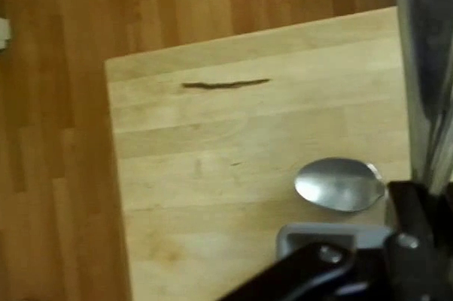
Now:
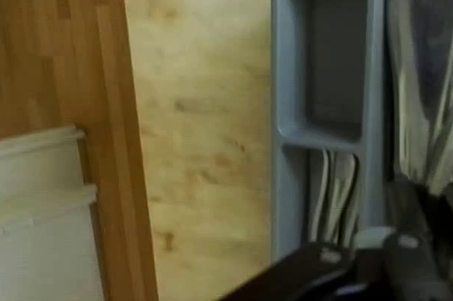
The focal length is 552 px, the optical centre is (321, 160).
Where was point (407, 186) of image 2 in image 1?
on the gripper
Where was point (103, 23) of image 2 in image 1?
[60, 195]
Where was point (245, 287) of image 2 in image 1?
on the gripper
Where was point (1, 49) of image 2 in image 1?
out of view
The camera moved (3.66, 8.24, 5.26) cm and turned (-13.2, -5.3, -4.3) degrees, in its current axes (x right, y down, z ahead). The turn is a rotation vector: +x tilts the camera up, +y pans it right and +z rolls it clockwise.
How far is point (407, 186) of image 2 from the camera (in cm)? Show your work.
In image 1: it moves with the camera, so can't triangulate
Depth ≈ 16.3 cm
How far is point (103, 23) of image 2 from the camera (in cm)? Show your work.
In image 1: (60, 195)
Lens distortion: small
Corrected for the turn = (60, 195) rotated by (13.2, 5.3, 4.3) degrees = (120, 51)
Disparity in y = 51 - 23 = 28 px
Pixels from centre = 51 - 160 = -109 px
Depth = (focal length × move down - pixels from centre × move ahead) / disparity = (552 × 8.24 - (-109) × 5.26) / 28 = (4548.48 - (-573.34)) / 28 = 5121.82 / 28 = 182.9 cm
